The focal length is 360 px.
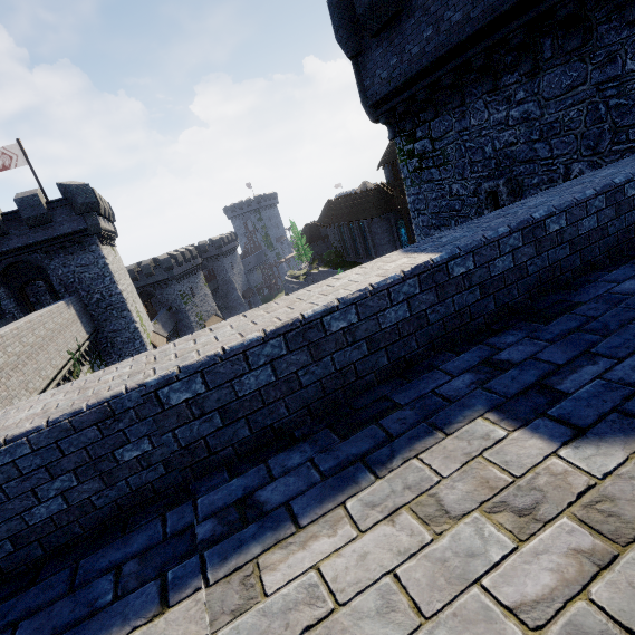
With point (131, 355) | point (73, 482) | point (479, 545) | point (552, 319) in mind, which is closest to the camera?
point (479, 545)

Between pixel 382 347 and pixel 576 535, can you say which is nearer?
pixel 576 535

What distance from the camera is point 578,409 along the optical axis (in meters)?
2.62

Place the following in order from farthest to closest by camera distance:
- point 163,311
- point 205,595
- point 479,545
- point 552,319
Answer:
point 163,311
point 552,319
point 205,595
point 479,545

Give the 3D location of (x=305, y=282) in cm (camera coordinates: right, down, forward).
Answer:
(-234, -633, 6498)

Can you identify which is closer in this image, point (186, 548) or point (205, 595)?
point (205, 595)

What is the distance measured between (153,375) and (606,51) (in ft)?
31.0

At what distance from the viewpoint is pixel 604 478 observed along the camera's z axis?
211 centimetres

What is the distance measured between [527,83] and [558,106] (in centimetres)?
94

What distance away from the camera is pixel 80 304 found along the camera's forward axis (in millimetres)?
23361

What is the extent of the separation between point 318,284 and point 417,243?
4.82ft

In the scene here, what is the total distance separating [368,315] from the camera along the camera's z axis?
3.50 metres

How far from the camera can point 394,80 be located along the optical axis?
10853 millimetres

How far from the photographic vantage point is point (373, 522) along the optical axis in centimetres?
225

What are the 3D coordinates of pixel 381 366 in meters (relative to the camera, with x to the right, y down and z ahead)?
(0.64, 0.50, 3.66)

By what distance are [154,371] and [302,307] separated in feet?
4.66

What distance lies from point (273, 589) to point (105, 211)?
104 feet

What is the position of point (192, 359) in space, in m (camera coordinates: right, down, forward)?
(-1.04, 0.35, 2.94)

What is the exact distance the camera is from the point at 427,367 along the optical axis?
373cm

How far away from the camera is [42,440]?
256cm

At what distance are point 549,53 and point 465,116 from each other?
2395 mm

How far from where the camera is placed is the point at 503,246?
406 centimetres

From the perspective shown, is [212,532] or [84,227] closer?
[212,532]
